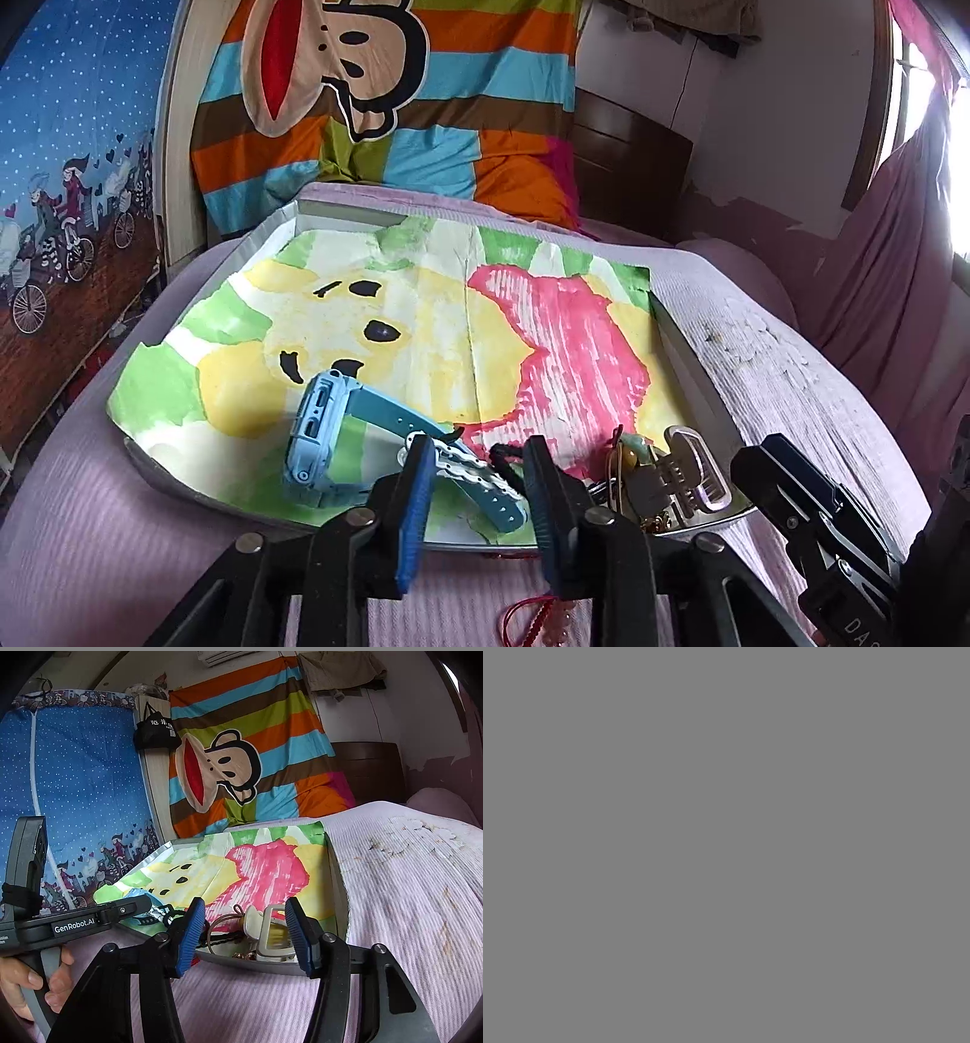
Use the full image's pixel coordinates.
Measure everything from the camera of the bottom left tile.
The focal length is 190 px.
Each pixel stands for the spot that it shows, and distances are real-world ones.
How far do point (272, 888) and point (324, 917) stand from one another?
0.087 meters

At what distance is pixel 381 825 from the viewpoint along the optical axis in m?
0.266

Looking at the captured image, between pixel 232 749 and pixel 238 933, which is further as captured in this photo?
pixel 232 749

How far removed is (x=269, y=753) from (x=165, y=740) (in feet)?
2.558

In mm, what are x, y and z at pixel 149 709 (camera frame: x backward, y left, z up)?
(-984, 727, 1142)

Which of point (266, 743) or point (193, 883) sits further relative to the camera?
point (266, 743)

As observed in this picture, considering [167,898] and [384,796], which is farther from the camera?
[384,796]

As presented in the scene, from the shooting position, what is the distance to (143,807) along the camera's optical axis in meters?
1.043

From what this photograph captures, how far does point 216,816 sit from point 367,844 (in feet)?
3.481

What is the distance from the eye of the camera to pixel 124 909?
14.0cm

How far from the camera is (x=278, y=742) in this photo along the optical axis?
3.955 feet

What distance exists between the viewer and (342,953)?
2.40 inches

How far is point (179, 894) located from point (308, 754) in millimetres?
1304

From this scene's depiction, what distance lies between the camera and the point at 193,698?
120.9cm

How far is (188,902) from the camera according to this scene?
256 mm

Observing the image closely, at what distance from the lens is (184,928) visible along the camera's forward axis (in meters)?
0.082

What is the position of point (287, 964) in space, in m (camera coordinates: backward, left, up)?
(-0.118, -0.033, -0.082)
